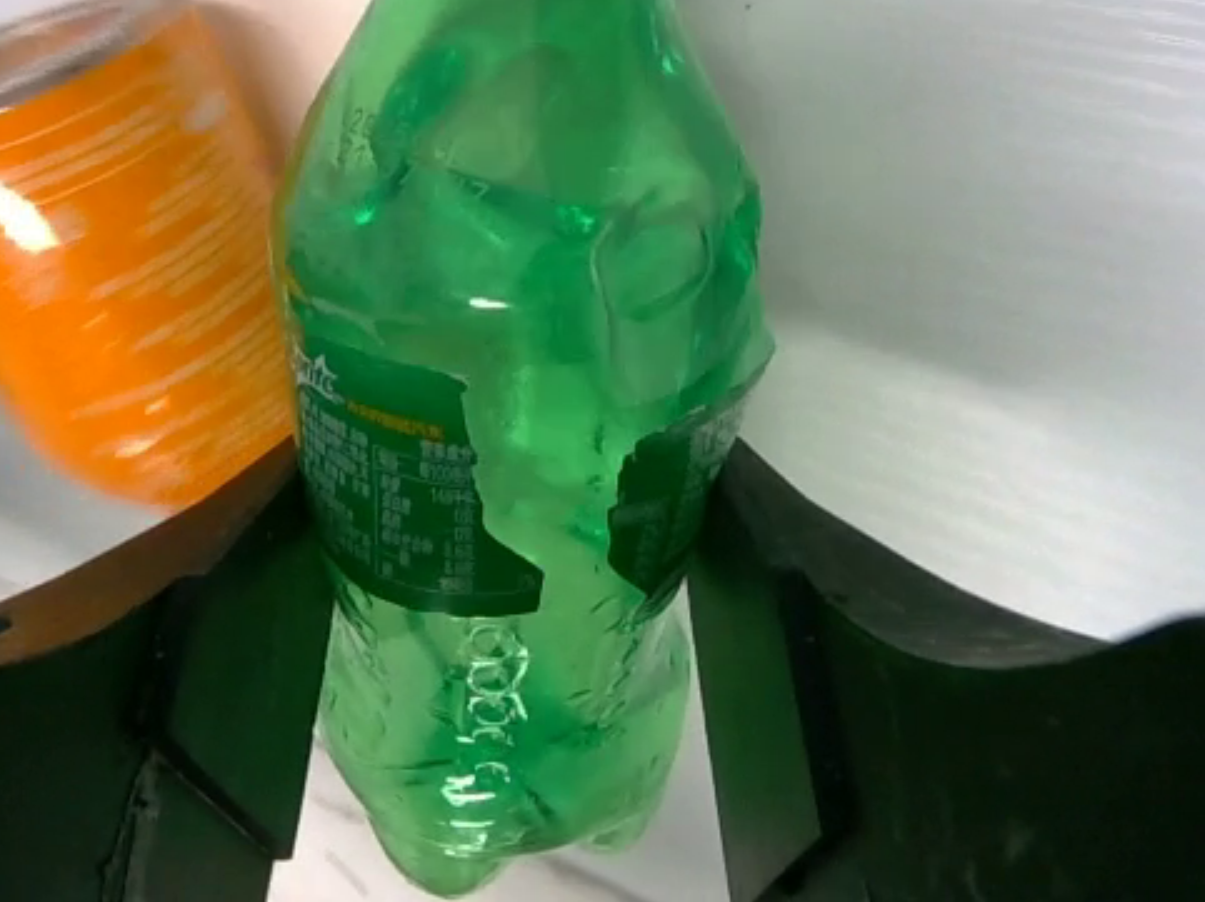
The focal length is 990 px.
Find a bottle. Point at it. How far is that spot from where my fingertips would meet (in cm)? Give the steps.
Where the fingertips would meet: pixel (515, 440), depth ~ 14.9 cm
Bottle: pixel (521, 216), depth ~ 9.4 cm
Ahead = object depth - fingertip depth = 9.4 - 14.9 = -5.5 cm
Right of the fingertips ~ 0.2 cm
Down from the fingertips ~ -2.8 cm
Total distance = sqrt(ahead**2 + right**2 + down**2) = sqrt((-5.5)**2 + 0.2**2 + (-2.8)**2) = 6.2 cm
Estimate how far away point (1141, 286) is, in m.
0.14
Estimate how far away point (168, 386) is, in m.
0.17
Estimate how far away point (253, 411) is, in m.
0.18
